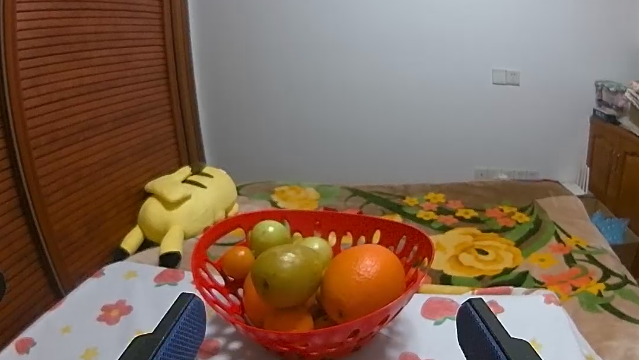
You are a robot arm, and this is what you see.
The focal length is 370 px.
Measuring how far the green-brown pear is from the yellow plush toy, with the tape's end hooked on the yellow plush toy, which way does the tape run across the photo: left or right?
Right.
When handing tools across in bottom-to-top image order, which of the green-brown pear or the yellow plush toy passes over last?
The yellow plush toy.
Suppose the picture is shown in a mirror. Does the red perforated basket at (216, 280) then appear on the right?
Yes.
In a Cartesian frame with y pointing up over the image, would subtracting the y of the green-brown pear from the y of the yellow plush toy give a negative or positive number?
Positive.
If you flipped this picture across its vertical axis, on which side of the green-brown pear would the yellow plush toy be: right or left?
Right.
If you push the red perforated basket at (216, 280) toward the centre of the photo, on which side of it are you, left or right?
Left.
